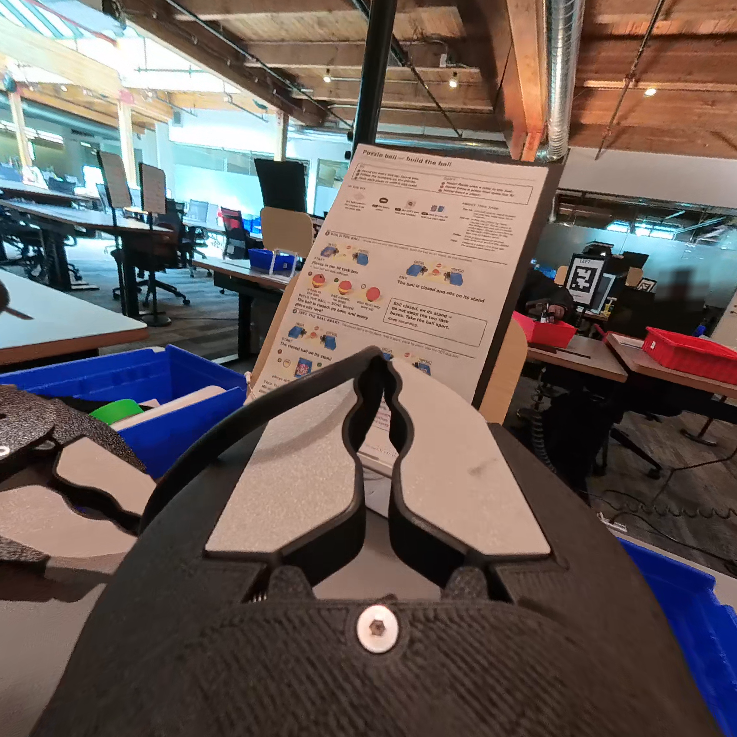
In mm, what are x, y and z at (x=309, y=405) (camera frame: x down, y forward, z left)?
(11, 101, 17)

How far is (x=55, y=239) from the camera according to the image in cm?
325.7

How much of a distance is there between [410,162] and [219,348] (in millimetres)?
2722

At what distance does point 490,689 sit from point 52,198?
15.899 feet

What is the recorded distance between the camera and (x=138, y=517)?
0.610ft

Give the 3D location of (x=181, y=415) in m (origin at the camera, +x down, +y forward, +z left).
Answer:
(0.063, 0.461, 0.242)

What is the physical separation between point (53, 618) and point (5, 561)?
236mm

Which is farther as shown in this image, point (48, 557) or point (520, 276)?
point (520, 276)

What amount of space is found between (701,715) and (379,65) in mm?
952

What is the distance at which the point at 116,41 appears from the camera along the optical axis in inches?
197.74

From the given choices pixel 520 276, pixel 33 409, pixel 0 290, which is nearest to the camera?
pixel 0 290

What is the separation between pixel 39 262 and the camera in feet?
12.540

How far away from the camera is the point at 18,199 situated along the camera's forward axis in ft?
11.143

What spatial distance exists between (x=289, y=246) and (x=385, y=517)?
6.157 ft

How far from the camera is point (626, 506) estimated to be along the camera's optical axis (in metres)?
1.749

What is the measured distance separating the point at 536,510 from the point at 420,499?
24 millimetres

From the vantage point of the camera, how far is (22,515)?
162 mm

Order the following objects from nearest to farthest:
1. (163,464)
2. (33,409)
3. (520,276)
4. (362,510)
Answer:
(362,510)
(33,409)
(520,276)
(163,464)

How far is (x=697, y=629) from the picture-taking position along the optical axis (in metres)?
0.311

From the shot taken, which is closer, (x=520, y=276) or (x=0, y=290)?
(x=0, y=290)

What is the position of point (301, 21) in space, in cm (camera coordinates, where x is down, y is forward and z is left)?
(-460.3, 494.0, 87.5)

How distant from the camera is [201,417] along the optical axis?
49.5cm

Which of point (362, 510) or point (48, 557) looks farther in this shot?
point (48, 557)
